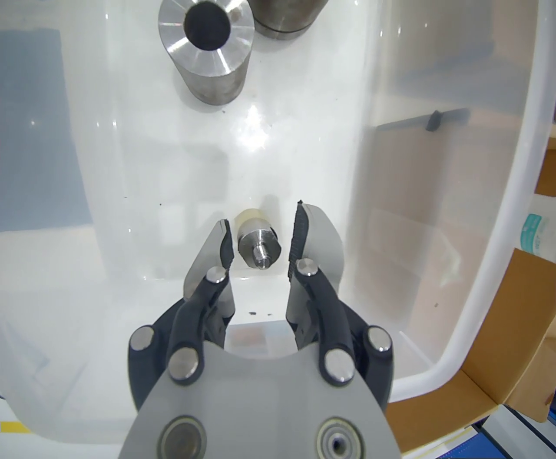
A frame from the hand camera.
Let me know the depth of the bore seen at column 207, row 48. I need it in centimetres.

8.5 cm

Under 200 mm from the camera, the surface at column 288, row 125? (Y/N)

Y

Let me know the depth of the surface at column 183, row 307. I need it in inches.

2.9 in

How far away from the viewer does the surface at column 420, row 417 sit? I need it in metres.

0.230 m

